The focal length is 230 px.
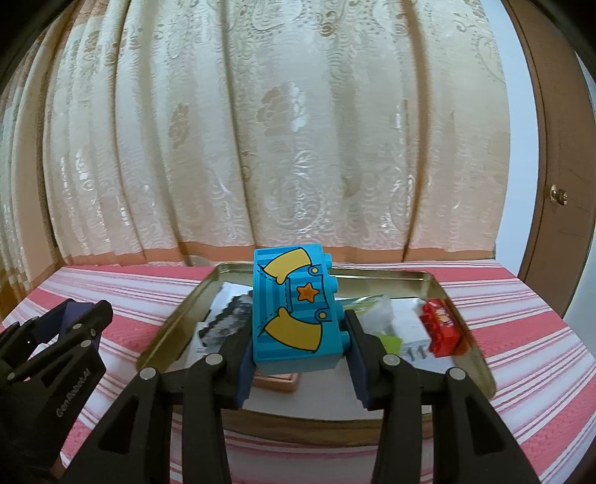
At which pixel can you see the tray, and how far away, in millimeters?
(376, 271), 282 millimeters

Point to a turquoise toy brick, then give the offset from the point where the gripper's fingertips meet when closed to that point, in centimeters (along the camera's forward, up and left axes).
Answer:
(292, 309), offset (-2.7, 1.3, 0.5)

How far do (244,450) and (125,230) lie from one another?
1.463 feet

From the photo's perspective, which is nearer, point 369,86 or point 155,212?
point 369,86

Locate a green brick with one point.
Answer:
(389, 340)

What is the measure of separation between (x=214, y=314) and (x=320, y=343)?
0.713ft

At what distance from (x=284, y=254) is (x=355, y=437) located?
0.430 feet

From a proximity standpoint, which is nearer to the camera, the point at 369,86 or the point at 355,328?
the point at 355,328

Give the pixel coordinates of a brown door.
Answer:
(555,168)

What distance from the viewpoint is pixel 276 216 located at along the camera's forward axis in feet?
1.22

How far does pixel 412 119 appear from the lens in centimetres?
28.4

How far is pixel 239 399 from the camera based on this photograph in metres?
0.07

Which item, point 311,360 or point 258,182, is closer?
point 311,360

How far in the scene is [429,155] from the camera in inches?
11.69

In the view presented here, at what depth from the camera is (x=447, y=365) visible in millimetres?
176

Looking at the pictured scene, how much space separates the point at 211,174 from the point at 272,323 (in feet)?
1.01

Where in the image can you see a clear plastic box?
(376,309)

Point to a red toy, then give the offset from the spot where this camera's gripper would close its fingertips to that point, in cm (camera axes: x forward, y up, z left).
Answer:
[441,328], offset (5.8, -3.4, -13.8)

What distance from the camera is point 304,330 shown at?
9.5 cm

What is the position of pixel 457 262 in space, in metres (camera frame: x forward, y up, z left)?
(0.398, -0.012, -0.329)

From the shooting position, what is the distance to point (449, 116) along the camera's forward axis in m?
0.26

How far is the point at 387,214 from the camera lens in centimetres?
36.6

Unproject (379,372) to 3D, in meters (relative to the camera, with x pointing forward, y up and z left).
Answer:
(0.072, -0.042, -0.028)
